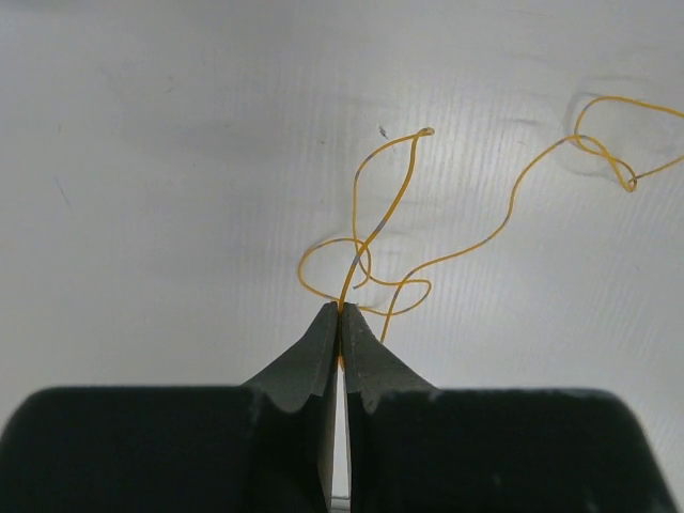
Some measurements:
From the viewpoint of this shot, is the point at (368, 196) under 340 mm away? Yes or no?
Yes.
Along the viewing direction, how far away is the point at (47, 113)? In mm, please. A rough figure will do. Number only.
218
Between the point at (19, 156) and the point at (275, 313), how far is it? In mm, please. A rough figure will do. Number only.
165
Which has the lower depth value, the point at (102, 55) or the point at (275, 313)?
point at (102, 55)
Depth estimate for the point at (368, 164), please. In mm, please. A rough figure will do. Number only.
228
